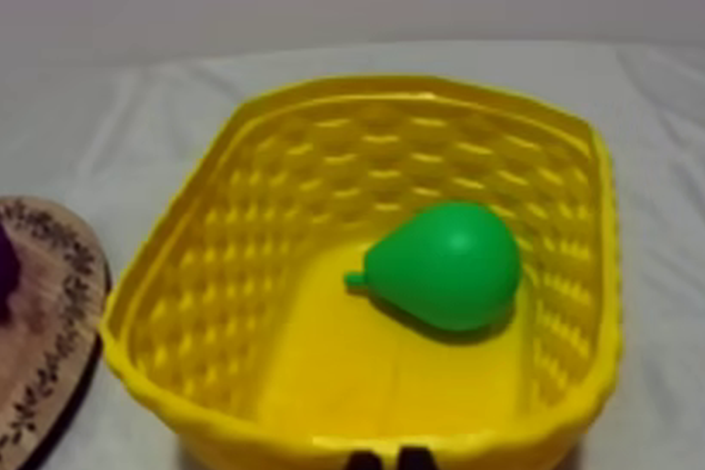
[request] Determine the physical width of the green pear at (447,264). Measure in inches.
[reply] It measures about 2.8in.
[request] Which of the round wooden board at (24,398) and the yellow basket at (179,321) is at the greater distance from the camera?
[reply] The round wooden board is farther.
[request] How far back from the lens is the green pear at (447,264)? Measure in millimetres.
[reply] I'd say 321mm.
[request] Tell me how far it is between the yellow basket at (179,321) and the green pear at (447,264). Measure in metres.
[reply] 0.129m
